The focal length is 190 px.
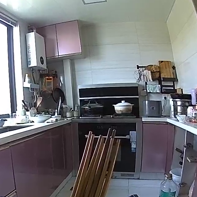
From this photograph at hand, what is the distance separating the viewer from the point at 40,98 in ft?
7.871

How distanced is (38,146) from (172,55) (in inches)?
95.80

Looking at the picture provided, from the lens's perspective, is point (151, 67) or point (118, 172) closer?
point (118, 172)

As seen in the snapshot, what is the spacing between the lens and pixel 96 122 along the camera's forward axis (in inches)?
93.35

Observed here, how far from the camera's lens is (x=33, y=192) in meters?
1.282

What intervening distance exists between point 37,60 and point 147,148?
73.22 inches

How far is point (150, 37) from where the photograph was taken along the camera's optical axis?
287.0 centimetres

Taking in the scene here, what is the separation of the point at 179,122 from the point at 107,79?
1.463m

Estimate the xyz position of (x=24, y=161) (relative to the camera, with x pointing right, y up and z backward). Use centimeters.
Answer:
(-51.8, -44.3, -121.1)

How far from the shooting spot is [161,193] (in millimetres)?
1560

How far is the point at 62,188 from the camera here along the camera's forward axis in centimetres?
196.3

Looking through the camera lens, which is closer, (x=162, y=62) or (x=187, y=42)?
(x=187, y=42)

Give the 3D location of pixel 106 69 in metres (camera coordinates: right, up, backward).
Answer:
(0.144, 0.459, -2.941)

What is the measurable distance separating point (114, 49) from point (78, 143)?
155.6 centimetres

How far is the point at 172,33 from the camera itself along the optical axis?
2639 mm

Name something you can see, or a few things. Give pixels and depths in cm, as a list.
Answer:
- bottle (168,192): 151.0 cm

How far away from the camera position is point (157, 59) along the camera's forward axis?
9.328 ft

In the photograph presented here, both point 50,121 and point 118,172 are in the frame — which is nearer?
point 50,121
